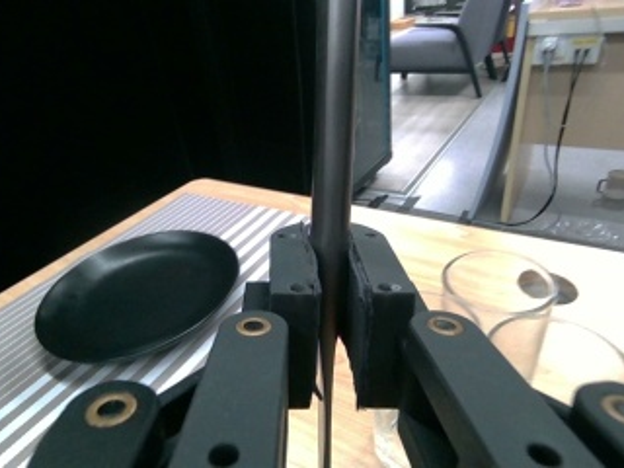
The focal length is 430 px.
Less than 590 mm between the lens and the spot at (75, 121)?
no
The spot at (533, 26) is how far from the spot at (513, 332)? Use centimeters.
It comes to 139.5 cm.
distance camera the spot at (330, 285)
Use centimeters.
Depth: 9.1 cm.
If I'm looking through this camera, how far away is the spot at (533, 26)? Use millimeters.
Maybe 1312 mm.
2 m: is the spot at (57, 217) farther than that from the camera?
no
